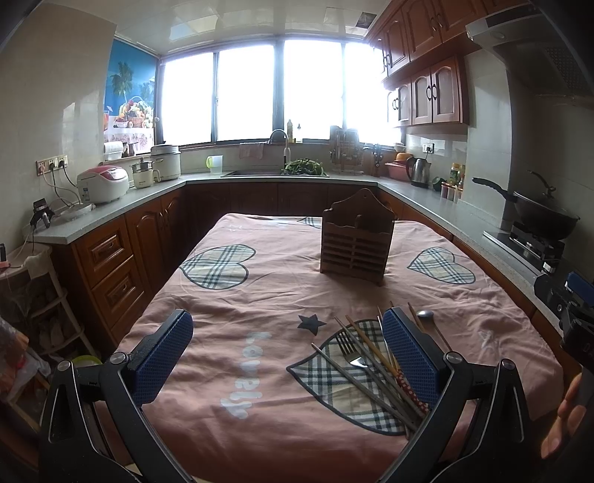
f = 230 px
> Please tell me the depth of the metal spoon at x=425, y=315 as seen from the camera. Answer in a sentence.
The metal spoon at x=425, y=315 sits 34.1 cm from the camera.
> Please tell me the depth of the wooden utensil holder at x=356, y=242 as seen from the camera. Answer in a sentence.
The wooden utensil holder at x=356, y=242 sits 44.8 cm from the camera.
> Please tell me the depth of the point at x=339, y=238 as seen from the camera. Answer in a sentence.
The point at x=339, y=238 sits 46.2 cm from the camera.
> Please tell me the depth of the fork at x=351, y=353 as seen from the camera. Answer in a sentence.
The fork at x=351, y=353 sits 29.6 cm from the camera.
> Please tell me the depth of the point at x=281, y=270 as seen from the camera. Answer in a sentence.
The point at x=281, y=270 sits 50.7 cm from the camera.
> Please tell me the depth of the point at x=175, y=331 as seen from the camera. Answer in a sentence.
The point at x=175, y=331 sits 8.7 cm from the camera.
